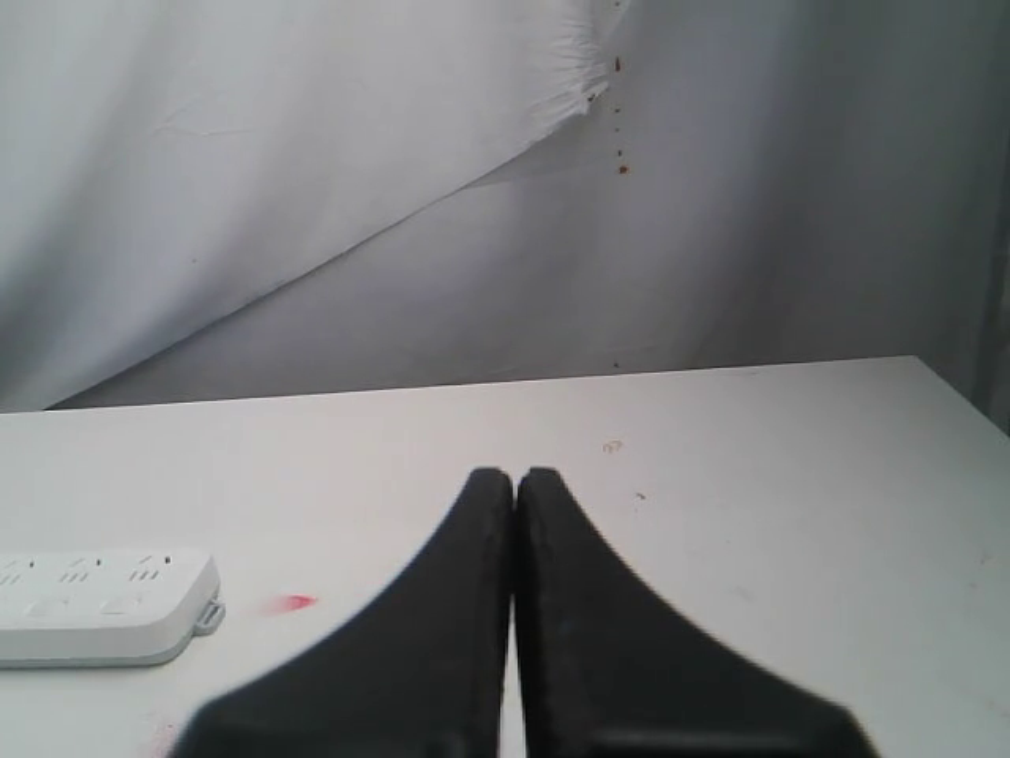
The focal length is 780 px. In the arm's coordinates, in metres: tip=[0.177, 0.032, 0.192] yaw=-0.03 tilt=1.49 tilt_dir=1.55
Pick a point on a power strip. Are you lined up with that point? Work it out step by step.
Power strip: at (106, 607)
Going straight down, the gripper lands: below the picture
Error right in the picture ≈ -0.227 m
Error up in the picture ≈ 0.223 m
Picture right, in the arm's axes = (cos(yaw), sin(yaw)) = (cos(-0.03), sin(-0.03)) = (1.000, -0.030)
Picture up, in the arm's axes = (-sin(yaw), cos(yaw)) = (0.030, 1.000)
Move = error right × picture right + error up × picture up = -0.227 × (1.000, -0.030) + 0.223 × (0.030, 1.000) = (-0.220, 0.230) m
Goal = tip + move = (0.177, 0.032) + (-0.220, 0.230) = (-0.043, 0.262) m
Length of the move = √((-0.220)² + 0.230²) = 0.318 m
Lined up (within 0.02 m)? 0.318 ≥ 0.02, so no
